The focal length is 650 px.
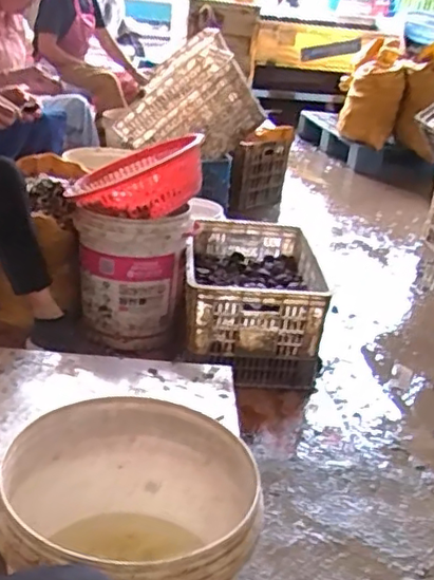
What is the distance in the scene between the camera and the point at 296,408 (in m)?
1.620

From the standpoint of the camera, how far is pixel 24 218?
160.8 centimetres

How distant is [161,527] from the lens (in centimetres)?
93.5

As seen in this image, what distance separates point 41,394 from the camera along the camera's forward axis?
51.79 inches

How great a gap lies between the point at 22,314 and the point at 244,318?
0.621 m

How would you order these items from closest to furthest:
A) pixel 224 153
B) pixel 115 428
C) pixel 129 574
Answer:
pixel 129 574, pixel 115 428, pixel 224 153

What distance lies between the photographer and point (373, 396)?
5.522ft

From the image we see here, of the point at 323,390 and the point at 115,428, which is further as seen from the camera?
the point at 323,390

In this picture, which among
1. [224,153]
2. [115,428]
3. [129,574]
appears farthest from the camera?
[224,153]

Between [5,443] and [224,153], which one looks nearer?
[5,443]

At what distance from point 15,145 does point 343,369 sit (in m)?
1.210

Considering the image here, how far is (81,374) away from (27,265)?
38.7 centimetres

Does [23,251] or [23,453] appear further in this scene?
[23,251]

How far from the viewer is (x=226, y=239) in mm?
2082

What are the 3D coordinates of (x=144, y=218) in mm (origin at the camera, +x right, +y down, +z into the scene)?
(-180, -174, 1625)

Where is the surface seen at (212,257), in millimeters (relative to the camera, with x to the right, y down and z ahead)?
(-14, -99, 2047)

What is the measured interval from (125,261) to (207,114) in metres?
1.283

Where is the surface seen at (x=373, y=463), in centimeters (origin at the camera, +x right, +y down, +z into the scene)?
(35.3, 39.2, 143.7)

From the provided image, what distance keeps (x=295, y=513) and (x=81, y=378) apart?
53.1 cm

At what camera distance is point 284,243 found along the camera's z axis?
2054 millimetres

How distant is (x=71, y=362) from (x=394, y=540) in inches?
30.20

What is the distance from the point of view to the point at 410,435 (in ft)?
5.106

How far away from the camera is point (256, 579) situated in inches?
42.41
